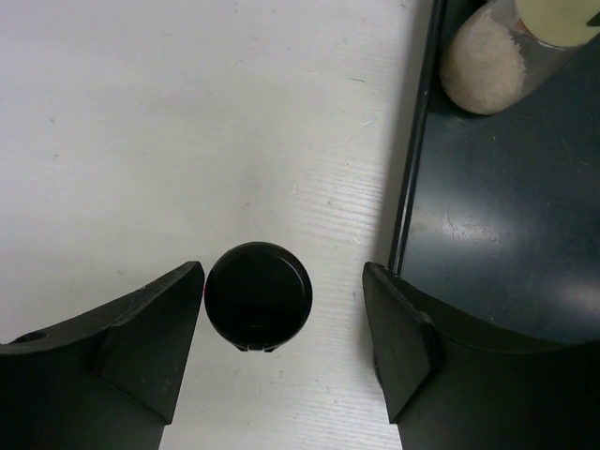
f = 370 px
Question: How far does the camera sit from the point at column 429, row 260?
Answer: About 24.7 cm

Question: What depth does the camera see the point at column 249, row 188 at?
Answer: About 24.5 cm

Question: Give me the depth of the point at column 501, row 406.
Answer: About 5.4 cm

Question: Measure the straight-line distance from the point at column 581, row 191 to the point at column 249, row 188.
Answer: About 23.4 cm

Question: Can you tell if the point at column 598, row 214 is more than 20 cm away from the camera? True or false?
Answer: True

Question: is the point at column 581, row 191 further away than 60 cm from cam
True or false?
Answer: False

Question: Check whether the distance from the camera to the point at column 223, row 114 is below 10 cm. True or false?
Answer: False

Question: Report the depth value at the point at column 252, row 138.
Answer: About 24.7 cm

